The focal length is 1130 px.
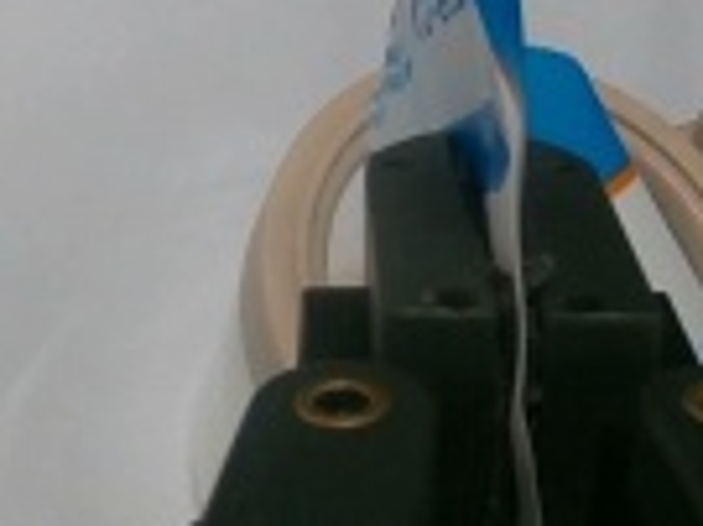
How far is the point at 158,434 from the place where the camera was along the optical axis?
9.26 inches

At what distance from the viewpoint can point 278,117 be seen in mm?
276

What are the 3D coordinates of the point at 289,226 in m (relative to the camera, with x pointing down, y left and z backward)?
(-0.005, 0.008, -0.156)

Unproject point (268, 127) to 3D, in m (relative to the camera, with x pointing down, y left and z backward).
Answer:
(-0.033, 0.020, -0.274)

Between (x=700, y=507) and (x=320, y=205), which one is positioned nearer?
(x=700, y=507)

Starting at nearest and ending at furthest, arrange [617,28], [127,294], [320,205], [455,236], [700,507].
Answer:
[700,507] → [455,236] → [320,205] → [127,294] → [617,28]

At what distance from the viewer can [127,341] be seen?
0.242 meters

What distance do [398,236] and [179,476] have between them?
0.146m

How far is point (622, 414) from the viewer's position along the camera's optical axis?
0.280ft

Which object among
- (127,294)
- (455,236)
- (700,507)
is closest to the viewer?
(700,507)

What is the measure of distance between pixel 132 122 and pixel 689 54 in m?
0.158

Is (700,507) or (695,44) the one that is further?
(695,44)

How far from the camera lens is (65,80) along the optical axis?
0.875 feet

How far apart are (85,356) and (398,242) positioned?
0.155 metres

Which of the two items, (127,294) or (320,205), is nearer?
(320,205)

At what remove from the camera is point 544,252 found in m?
0.097

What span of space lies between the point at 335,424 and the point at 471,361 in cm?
1.5

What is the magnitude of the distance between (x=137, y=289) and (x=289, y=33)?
0.081m

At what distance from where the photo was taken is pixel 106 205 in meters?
0.255

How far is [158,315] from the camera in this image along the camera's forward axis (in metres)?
0.247

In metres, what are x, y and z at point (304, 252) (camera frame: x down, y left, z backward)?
(-0.001, 0.006, -0.154)

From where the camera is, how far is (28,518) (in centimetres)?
22.2

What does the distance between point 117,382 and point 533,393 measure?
163 millimetres
